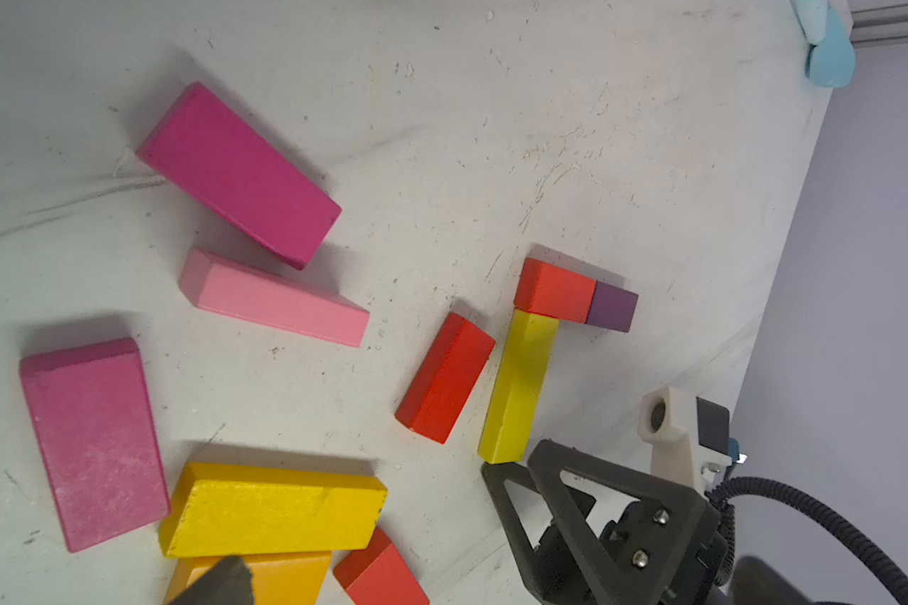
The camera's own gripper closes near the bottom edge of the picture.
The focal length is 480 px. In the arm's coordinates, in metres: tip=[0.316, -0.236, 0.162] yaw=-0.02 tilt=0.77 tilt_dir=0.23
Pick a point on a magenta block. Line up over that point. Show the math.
Magenta block: pixel (240, 174)
Spot straight below the gripper: (252, 365)
Gap right in the image ~ 0.001 m
Gap up in the image ~ 0.070 m
Image right, in the arm's axes = (cos(yaw), sin(yaw)) = (cos(-0.02), sin(-0.02)) = (1.000, -0.020)
Image up, in the arm's axes = (-sin(yaw), cos(yaw)) = (0.020, 1.000)
Move = gap right * image right + gap up * image up = 0.001 * (1.000, -0.020) + 0.070 * (0.020, 1.000) = (0.002, 0.070) m
Target = tip + move = (0.316, -0.236) + (0.002, 0.070) = (0.318, -0.166) m
Length of the move = sqrt(0.002**2 + 0.070**2) = 0.070 m
Lined up already (within 0.02 m)? 0.070 >= 0.02, so no
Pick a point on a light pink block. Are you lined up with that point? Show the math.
Light pink block: pixel (275, 298)
Spot straight below the gripper: (252, 365)
Gap right in the image ~ 0.003 m
Gap up in the image ~ 0.032 m
Image right, in the arm's axes = (cos(yaw), sin(yaw)) = (cos(-0.02), sin(-0.02)) = (1.000, -0.020)
Image up, in the arm's axes = (-sin(yaw), cos(yaw)) = (0.020, 1.000)
Move = gap right * image right + gap up * image up = 0.003 * (1.000, -0.020) + 0.032 * (0.020, 1.000) = (0.004, 0.032) m
Target = tip + move = (0.316, -0.236) + (0.004, 0.032) = (0.320, -0.204) m
Length of the move = sqrt(0.004**2 + 0.032**2) = 0.032 m
Lined up (within 0.02 m)? 0.032 >= 0.02, so no
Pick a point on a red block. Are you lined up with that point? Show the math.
Red block: pixel (556, 291)
Spot straight below the gripper: (252, 365)
Gap right in the image ~ 0.172 m
Gap up in the image ~ 0.000 m
Image right, in the arm's axes = (cos(yaw), sin(yaw)) = (cos(-0.02), sin(-0.02)) = (1.000, -0.020)
Image up, in the arm's axes = (-sin(yaw), cos(yaw)) = (0.020, 1.000)
Move = gap right * image right + gap up * image up = 0.172 * (1.000, -0.020) + 0.000 * (0.020, 1.000) = (0.172, -0.003) m
Target = tip + move = (0.316, -0.236) + (0.172, -0.003) = (0.488, -0.239) m
Length of the move = sqrt(0.172**2 + (-0.003)**2) = 0.172 m
Lined up (within 0.02 m)? 0.172 >= 0.02, so no
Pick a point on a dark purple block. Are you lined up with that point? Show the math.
Dark purple block: pixel (611, 306)
Spot straight below the gripper: (252, 365)
Gap right in the image ~ 0.233 m
Gap up in the image ~ -0.020 m, ignoring height (the point only appears above the landing spot because of the viewpoint)
Image right, in the arm's axes = (cos(yaw), sin(yaw)) = (cos(-0.02), sin(-0.02)) = (1.000, -0.020)
Image up, in the arm's axes = (-sin(yaw), cos(yaw)) = (0.020, 1.000)
Move = gap right * image right + gap up * image up = 0.233 * (1.000, -0.020) + (-0.020) * (0.020, 1.000) = (0.233, -0.025) m
Target = tip + move = (0.316, -0.236) + (0.233, -0.025) = (0.549, -0.261) m
Length of the move = sqrt(0.233**2 + (-0.025)**2) = 0.234 m
Lined up (within 0.02 m)? 0.234 >= 0.02, so no
